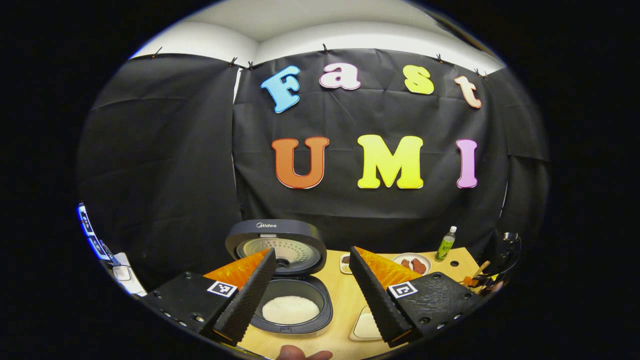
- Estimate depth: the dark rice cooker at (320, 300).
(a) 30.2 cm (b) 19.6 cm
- a
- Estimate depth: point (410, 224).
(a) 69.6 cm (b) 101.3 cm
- a
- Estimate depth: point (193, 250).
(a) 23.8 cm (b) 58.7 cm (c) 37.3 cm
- b
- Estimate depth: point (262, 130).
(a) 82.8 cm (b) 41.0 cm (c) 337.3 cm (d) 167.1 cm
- a
